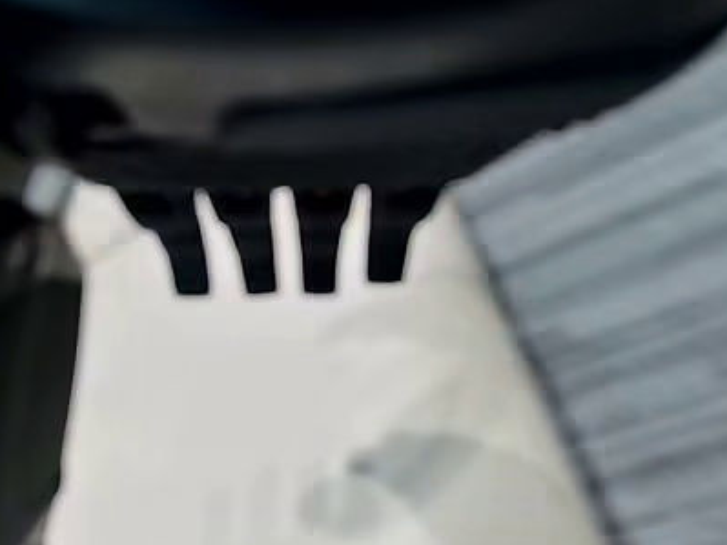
depth at the spot at (40, 414) (centimeters)	7.2
the spot at (22, 445) depth estimate (centimeters)	7.0
3D distance between the spot at (22, 445) and the spot at (425, 143) (centimeters)	6.7
depth at the spot at (671, 17) (centimeters)	5.7
distance camera to the spot at (190, 113) (centimeters)	5.9
